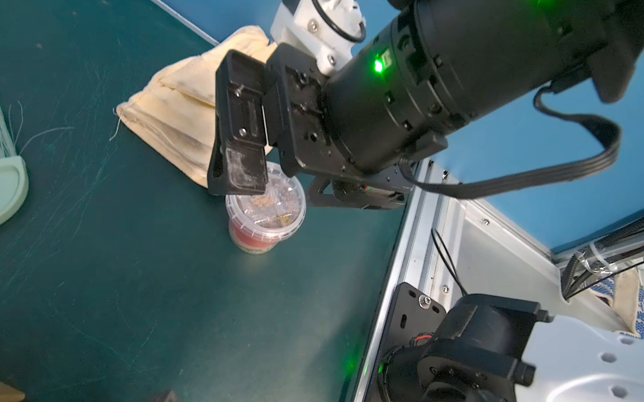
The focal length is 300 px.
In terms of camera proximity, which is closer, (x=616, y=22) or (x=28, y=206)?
(x=616, y=22)

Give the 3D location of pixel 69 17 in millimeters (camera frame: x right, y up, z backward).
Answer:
(-266, 180, -334)

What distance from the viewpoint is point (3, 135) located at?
0.826ft

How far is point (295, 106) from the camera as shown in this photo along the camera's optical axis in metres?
0.160

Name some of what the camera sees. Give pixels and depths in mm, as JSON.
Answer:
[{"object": "metal rail", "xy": [423, 260], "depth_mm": 375}]

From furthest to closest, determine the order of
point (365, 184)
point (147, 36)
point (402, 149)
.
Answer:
1. point (147, 36)
2. point (365, 184)
3. point (402, 149)

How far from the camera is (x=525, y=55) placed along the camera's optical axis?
11.2 centimetres

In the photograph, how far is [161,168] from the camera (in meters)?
0.298

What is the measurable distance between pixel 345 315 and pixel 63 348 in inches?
9.15

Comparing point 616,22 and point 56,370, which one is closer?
point 616,22

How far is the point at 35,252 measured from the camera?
0.228 metres

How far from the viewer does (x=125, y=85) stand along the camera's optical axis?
0.323 m

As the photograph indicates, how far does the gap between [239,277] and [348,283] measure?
0.116 meters

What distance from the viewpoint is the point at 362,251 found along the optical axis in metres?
0.351

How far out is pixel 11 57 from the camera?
0.290 metres

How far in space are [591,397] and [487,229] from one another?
1.079ft

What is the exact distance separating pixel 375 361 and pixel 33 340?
0.278 metres

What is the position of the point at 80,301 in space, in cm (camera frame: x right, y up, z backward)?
(-18.4, -7.2, -22.5)
